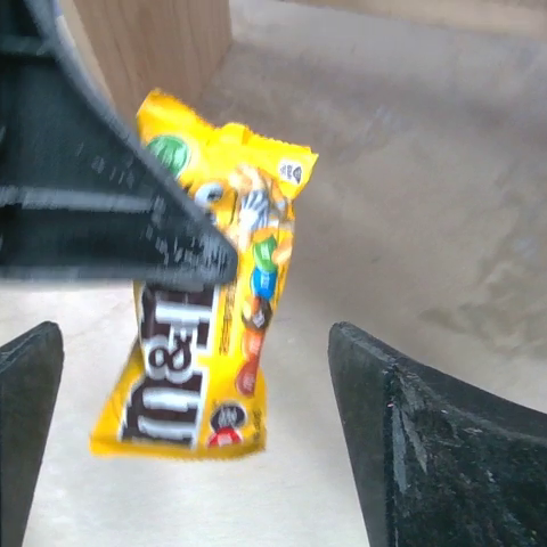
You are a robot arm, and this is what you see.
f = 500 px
1. Give me the range from the camera to the packet at x=182, y=410. Use inches. No need to be exact. Leave out the unit.
7
